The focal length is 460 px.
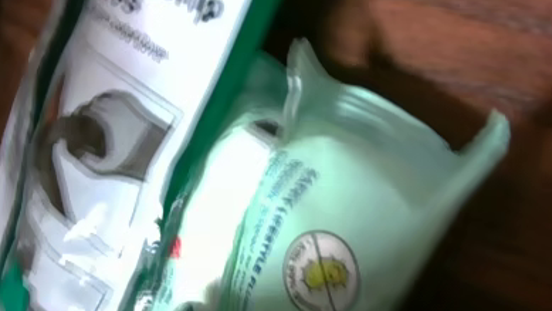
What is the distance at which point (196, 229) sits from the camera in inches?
3.44

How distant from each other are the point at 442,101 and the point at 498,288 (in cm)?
3.7

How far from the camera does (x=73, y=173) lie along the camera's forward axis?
0.108 metres

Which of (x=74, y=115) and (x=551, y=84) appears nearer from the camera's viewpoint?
(x=551, y=84)

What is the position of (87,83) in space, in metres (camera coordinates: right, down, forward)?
(-0.045, -0.017, 0.109)

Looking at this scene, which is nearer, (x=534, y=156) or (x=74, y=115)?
(x=534, y=156)

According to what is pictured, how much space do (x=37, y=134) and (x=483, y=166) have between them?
0.109m

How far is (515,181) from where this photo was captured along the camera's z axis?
0.083 m

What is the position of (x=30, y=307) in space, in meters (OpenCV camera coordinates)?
(-0.062, 0.038, 0.114)

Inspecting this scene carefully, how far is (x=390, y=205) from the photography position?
70 millimetres

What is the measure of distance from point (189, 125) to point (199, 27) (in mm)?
19

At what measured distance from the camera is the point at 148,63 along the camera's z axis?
0.097m

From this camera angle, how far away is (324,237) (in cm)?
7.2

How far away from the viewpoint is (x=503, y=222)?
0.084 metres

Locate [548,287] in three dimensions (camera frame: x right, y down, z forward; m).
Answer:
(0.047, 0.023, 0.079)

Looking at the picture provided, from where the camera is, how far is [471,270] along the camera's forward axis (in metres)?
0.086

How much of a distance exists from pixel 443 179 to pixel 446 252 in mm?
23

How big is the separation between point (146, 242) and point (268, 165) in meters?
0.034

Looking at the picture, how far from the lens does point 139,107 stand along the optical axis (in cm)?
9.7

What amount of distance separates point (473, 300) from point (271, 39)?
0.077 m
